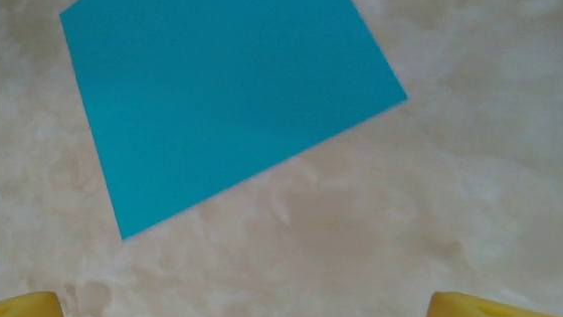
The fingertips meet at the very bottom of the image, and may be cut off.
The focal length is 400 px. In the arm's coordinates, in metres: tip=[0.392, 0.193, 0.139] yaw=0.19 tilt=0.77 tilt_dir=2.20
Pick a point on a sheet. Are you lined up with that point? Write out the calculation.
Sheet: pixel (224, 68)
Where the gripper would land, going straight down: (335, 281)
Error right in the picture ≈ -0.063 m
Error up in the picture ≈ 0.130 m
Picture right, in the arm's axes = (cos(yaw), sin(yaw)) = (cos(0.19), sin(0.19)) = (0.982, 0.189)
Picture up, in the arm's axes = (-sin(yaw), cos(yaw)) = (-0.189, 0.982)
Move = error right × picture right + error up × picture up = -0.063 × (0.982, 0.189) + 0.130 × (-0.189, 0.982) = (-0.086, 0.116) m
Target = tip + move = (0.392, 0.193) + (-0.086, 0.116) = (0.306, 0.309) m
Length of the move = √((-0.086)² + 0.116²) = 0.144 m
Lined up (within 0.02 m)? 0.144 ≥ 0.02, so no
